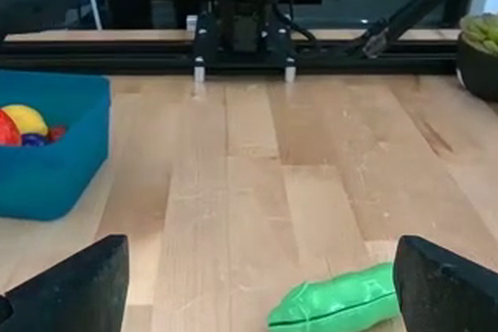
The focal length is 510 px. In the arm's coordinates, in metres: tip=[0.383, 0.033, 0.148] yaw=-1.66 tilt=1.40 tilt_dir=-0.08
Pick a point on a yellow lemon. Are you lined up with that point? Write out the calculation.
Yellow lemon: pixel (30, 120)
Where the gripper would land if it went straight down: below the image
Error right in the image ≈ -0.171 m
Error up in the image ≈ 0.301 m
Image right, in the arm's axes = (cos(yaw), sin(yaw)) = (cos(-1.66), sin(-1.66)) = (-0.089, -0.996)
Image up, in the arm's axes = (-sin(yaw), cos(yaw)) = (0.996, -0.089)
Move = error right · image right + error up · image up = -0.171 · (-0.089, -0.996) + 0.301 · (0.996, -0.089) = (0.315, 0.144) m
Goal = tip + move = (0.383, 0.033) + (0.315, 0.144) = (0.698, 0.177) m
Distance to move = √(0.315² + 0.144²) = 0.346 m
Lined up (within 0.02 m)? 0.346 ≥ 0.02, so no
